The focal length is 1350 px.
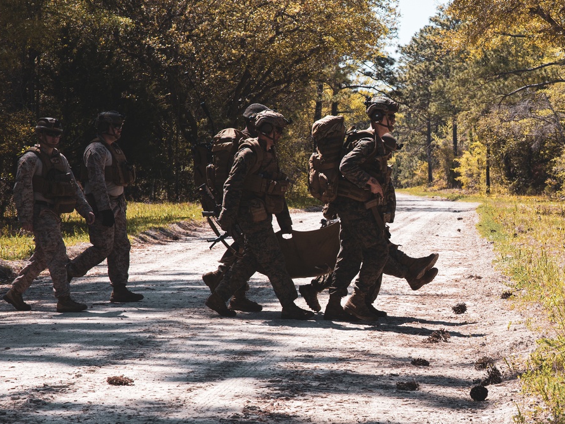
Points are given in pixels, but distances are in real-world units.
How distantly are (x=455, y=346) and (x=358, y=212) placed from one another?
7.82 feet

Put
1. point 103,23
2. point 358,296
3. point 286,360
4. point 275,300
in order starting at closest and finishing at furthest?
1. point 286,360
2. point 358,296
3. point 275,300
4. point 103,23

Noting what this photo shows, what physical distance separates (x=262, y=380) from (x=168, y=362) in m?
1.11

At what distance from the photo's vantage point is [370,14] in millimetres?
56569

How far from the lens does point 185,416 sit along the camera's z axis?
300 inches

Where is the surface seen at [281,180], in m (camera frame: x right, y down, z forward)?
(-0.01, -0.33, 14.06)

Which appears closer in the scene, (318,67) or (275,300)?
(275,300)

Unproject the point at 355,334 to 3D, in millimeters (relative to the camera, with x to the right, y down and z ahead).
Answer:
(691, 1160, 12728)

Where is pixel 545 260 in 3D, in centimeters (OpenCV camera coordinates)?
(331, 61, 1696)

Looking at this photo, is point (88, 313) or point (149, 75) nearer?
point (88, 313)

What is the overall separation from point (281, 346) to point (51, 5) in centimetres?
2507

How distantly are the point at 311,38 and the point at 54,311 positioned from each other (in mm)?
37090

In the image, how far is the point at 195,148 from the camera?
52.0ft

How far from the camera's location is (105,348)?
11.0 metres

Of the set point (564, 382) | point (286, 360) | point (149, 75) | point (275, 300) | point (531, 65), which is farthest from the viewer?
point (531, 65)

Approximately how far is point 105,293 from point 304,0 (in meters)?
35.0

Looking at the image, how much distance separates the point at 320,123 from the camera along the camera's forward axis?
13.9 meters

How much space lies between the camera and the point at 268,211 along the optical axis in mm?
13953

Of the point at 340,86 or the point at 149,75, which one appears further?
the point at 340,86

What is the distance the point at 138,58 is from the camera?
5112 cm

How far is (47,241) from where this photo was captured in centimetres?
1437

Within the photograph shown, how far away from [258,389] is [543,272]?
7.76 m

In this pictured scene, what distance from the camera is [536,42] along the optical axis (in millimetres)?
43670
